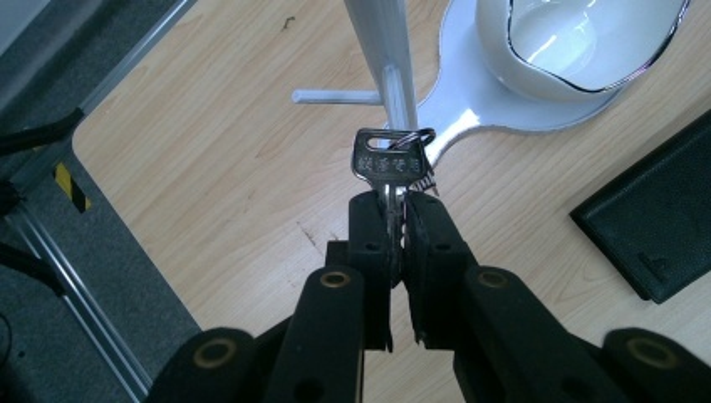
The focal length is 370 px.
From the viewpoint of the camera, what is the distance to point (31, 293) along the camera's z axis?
3.724 ft

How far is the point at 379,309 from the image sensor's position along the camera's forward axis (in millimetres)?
85

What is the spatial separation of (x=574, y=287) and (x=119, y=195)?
1.518 feet

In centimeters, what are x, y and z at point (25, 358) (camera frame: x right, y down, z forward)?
(-102.5, 48.7, 112.6)

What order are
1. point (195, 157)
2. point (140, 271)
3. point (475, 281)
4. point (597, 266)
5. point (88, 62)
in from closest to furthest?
point (475, 281) < point (597, 266) < point (195, 157) < point (140, 271) < point (88, 62)

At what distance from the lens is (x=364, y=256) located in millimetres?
82

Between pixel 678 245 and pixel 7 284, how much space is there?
5.357ft

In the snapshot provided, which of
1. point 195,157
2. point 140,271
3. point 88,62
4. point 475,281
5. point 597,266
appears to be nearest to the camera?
point 475,281

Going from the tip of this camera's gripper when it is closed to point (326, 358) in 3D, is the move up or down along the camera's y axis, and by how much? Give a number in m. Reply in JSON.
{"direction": "down", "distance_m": 0.016}

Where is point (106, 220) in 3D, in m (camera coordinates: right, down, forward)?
(-0.760, 0.058, 1.101)

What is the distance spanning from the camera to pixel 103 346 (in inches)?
42.33

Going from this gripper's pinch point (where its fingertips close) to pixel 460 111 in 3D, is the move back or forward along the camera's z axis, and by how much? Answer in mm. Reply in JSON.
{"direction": "forward", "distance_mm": 212}

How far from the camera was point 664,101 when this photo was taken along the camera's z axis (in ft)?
1.006

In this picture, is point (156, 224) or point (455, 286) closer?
point (455, 286)

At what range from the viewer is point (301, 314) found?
0.065m

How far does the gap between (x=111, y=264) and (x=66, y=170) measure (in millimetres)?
342

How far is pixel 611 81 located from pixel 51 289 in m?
1.468

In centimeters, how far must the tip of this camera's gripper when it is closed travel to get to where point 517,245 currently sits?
24.7

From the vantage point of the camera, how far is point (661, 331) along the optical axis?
0.295 meters

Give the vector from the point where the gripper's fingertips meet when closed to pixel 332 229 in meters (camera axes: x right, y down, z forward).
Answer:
(-0.032, 0.019, 0.238)

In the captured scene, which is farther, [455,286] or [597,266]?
[597,266]

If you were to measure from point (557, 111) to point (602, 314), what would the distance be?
0.176 m

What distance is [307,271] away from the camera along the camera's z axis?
352mm

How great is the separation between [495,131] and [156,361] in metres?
1.126

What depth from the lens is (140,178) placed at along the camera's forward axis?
39.5 centimetres

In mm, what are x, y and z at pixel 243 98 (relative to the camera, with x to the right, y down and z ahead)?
(-117, -108, 379)
